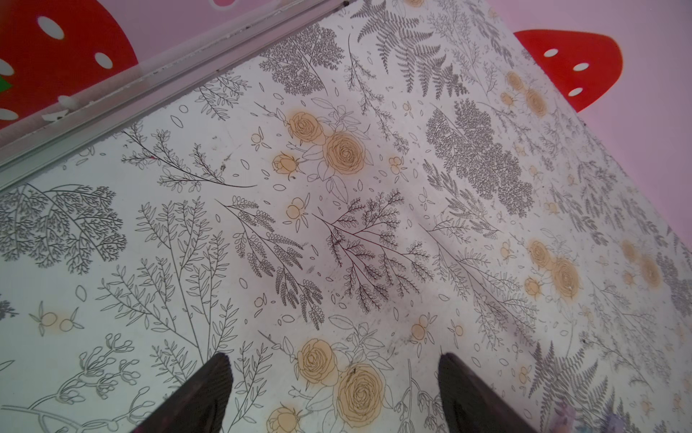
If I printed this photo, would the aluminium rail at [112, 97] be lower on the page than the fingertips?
no
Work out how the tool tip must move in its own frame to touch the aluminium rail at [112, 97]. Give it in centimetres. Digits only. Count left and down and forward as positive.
[+19.4, -8.6, +17.1]
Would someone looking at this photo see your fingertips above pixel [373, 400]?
yes
